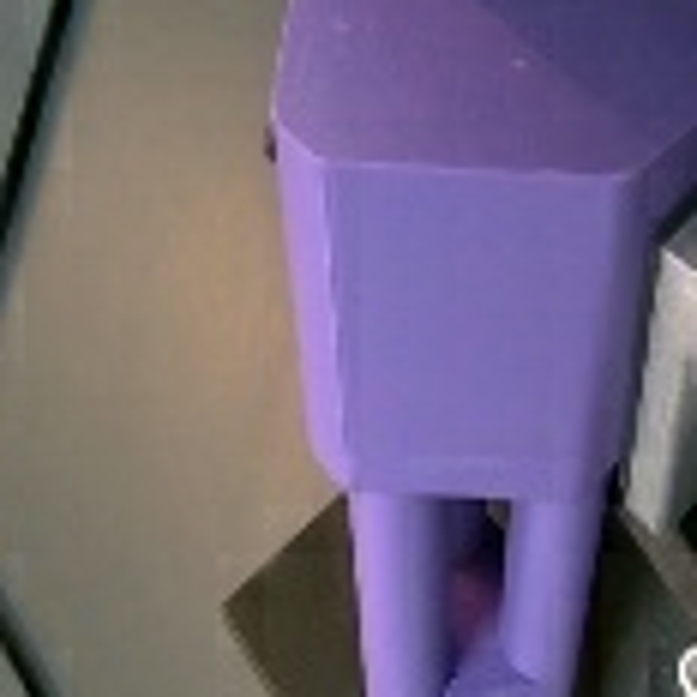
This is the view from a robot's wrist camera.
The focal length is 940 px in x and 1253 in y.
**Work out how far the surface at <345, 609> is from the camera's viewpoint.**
24.3 cm.

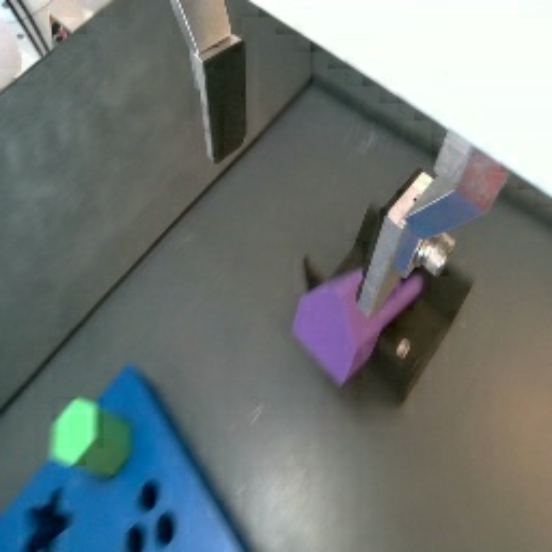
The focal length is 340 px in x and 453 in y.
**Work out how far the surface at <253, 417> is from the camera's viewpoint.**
34.6 cm.

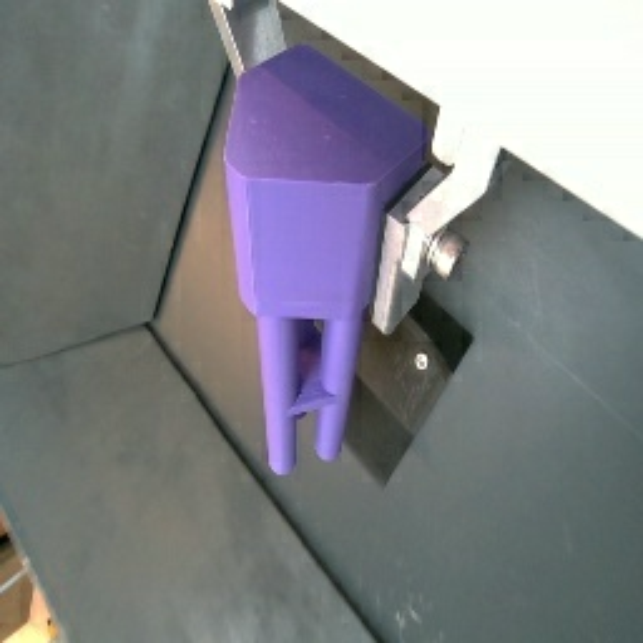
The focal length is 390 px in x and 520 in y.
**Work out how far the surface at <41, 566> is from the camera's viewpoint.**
39.4 cm.

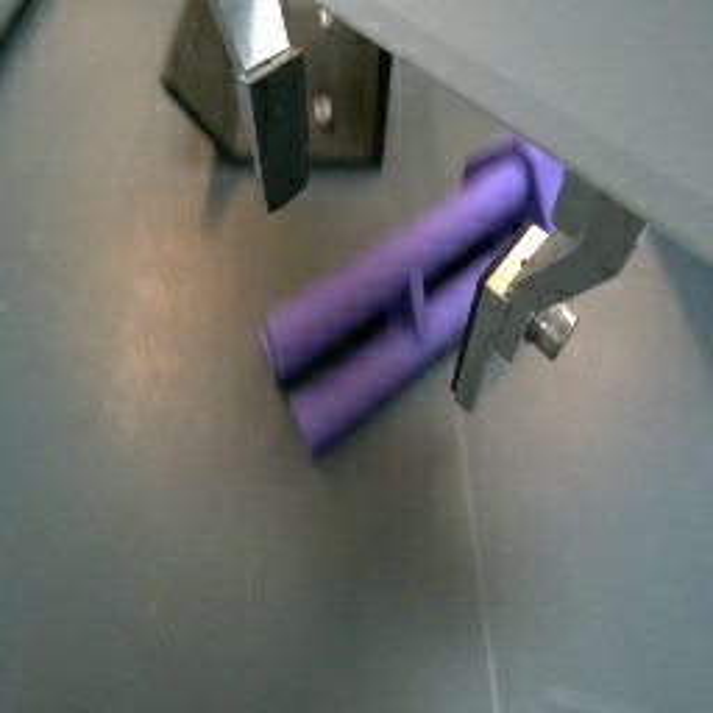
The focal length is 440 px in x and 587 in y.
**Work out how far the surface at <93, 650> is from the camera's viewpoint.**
13.1 cm.

